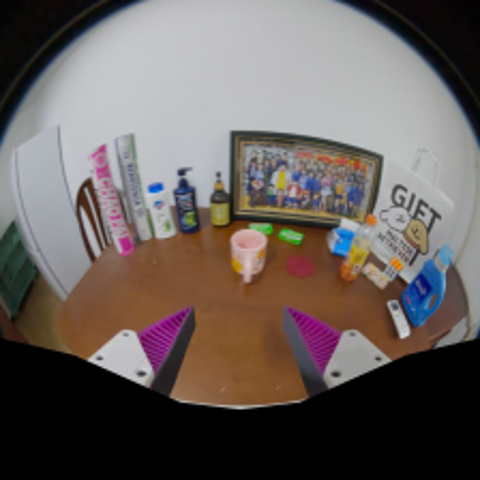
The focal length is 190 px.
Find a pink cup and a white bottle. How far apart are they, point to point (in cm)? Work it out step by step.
Pink cup: pixel (249, 256), depth ≈ 47.4 cm
White bottle: pixel (159, 213), depth ≈ 60.0 cm
Difference across the image ≈ 33.0 cm
Depth difference = 60.0 − 47.4 = 12.6 cm
Straight-line distance = √(difference across the image² + depth difference²) = √(33.0² + 12.6²) = 35.3 cm
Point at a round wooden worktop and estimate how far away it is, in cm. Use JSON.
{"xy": [215, 322], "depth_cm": 40.1}
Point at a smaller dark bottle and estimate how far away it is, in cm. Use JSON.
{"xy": [219, 204], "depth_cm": 65.4}
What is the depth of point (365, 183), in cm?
61.5
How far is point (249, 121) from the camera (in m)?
0.618
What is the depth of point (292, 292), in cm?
47.2
